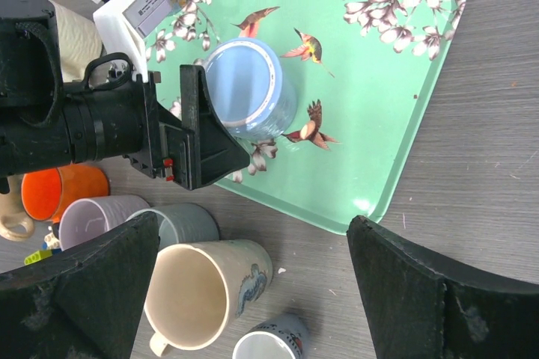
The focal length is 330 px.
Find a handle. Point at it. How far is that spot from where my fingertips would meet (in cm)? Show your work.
Where the fingertips would meet: pixel (252, 222), depth ≈ 14.9 cm
Handle: pixel (7, 221), depth ≈ 49.8 cm
Ahead = object depth - fingertip depth = 49.8 - 14.9 = 34.9 cm
Right of the fingertips ≈ -38.7 cm
Down from the fingertips ≈ 4.0 cm
Total distance = √(ahead² + right² + down²) = √(34.9² + (-38.7)² + 4.0²) = 52.3 cm
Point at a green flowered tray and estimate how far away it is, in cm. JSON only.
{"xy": [323, 177], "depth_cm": 38.2}
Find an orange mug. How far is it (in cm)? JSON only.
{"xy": [54, 187], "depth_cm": 47.4}
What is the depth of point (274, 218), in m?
0.406
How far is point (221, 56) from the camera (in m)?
0.342
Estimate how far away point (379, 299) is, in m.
0.112
